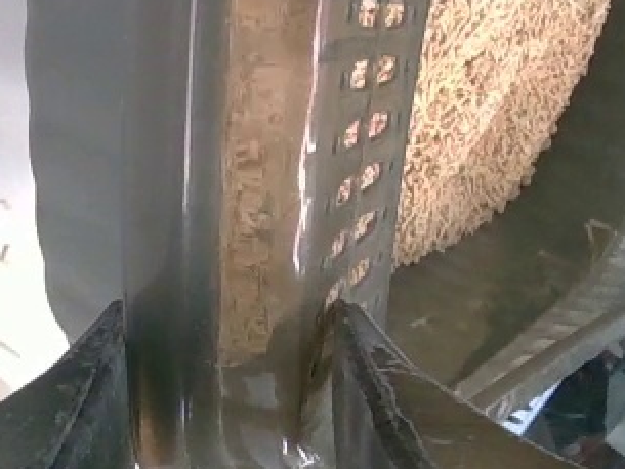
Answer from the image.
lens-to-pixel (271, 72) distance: 0.12 m
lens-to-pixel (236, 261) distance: 0.13 m
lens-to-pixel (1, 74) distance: 0.29 m
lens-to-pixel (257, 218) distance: 0.13 m
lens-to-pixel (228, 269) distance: 0.13 m
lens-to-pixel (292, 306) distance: 0.13 m
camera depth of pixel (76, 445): 0.08 m
